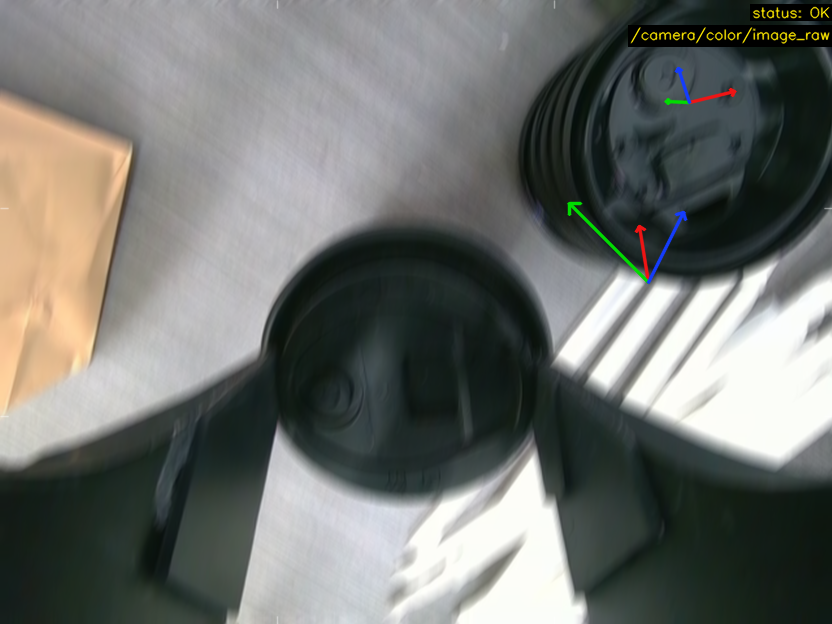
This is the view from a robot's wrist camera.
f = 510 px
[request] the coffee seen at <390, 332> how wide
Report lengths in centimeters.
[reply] 7.7cm
